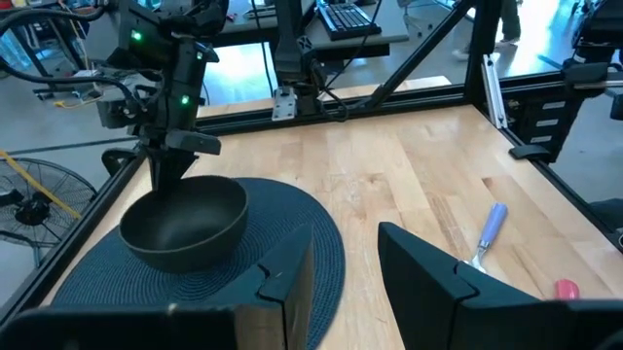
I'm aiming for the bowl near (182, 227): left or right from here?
left
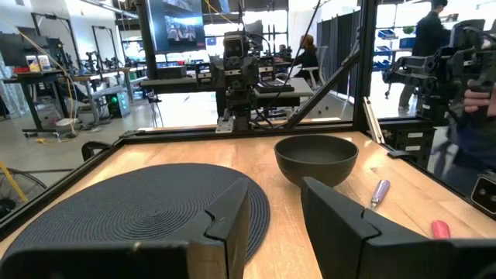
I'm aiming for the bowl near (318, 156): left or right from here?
right
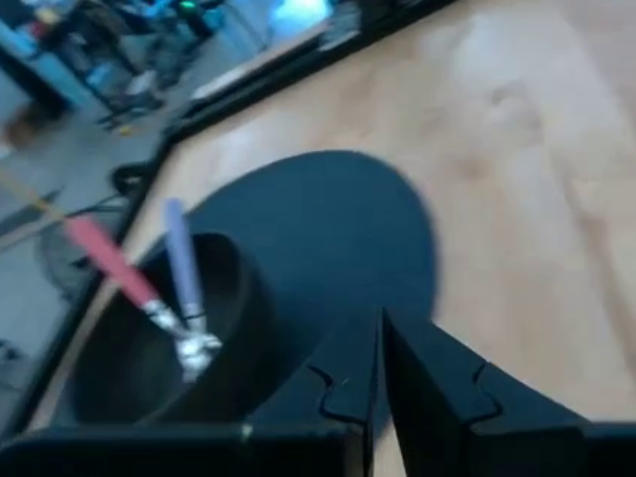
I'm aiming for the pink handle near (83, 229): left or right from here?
left
